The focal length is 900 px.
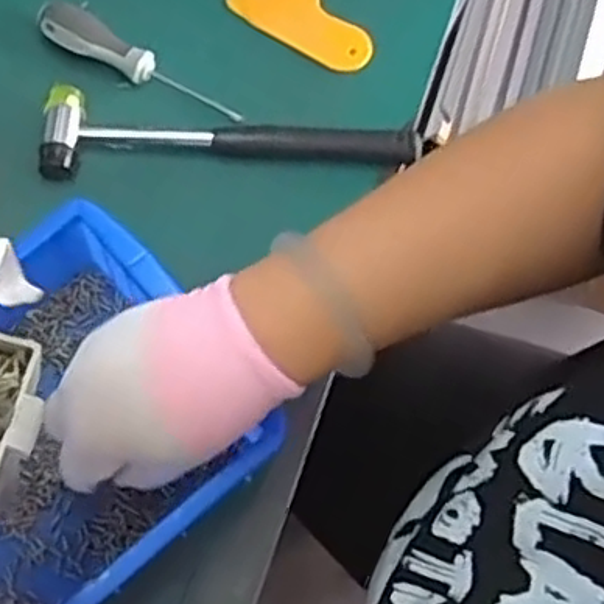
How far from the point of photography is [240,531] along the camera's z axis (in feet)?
1.707

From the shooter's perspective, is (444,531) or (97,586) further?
(97,586)

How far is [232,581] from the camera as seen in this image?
1.680 feet

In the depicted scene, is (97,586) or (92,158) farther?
(92,158)

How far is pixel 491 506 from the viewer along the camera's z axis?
343mm

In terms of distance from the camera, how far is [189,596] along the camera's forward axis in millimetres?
505

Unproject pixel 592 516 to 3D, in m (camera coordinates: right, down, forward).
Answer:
(0.095, 0.071, 0.314)

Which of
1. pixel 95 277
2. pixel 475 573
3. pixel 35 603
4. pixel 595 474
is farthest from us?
pixel 95 277

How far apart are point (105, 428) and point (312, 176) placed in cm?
24.8

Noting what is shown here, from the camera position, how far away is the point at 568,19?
37.09 inches

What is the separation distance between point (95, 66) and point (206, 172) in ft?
0.354

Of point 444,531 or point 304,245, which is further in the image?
point 304,245

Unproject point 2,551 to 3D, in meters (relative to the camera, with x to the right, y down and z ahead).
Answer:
(-0.166, 0.138, 0.491)

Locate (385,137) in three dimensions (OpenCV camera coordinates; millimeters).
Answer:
(53, -107, 589)

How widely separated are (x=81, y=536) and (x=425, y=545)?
22.0 cm

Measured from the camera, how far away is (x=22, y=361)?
32.8 cm

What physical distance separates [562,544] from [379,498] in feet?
1.451

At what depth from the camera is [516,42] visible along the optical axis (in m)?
0.942

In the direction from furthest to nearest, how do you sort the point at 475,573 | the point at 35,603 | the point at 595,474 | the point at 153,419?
the point at 35,603
the point at 153,419
the point at 475,573
the point at 595,474

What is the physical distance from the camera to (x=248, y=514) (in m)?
0.524

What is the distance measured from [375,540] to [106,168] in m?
0.379

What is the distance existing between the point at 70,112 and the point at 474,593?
38.8 cm

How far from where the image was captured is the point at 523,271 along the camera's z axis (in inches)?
16.60
